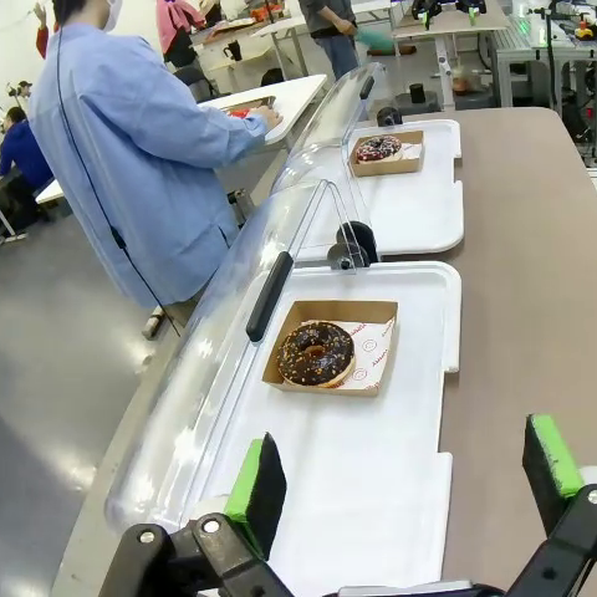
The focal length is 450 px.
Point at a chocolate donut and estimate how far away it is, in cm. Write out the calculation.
Position in the image: (316, 353)
Edges: (277, 355), (353, 355)
Size in the image = 353 - 277 = 76 px
Physical size ≈ 9.4 cm
Depth = focal length · physical size / size in the image = 450 · 9.4 / 76 = 55.7 cm
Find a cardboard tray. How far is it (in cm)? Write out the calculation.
Position in the image: (366, 311)
Edges: (275, 342), (393, 350)
Size in the image = √((393 - 275)² + (350 - 342)²) = 118 px
Physical size ≈ 14.9 cm
Depth = focal length · physical size / size in the image = 450 · 14.9 / 118 = 56.8 cm
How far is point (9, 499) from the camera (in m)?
1.42
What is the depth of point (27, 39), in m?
2.94
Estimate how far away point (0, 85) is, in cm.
299.7
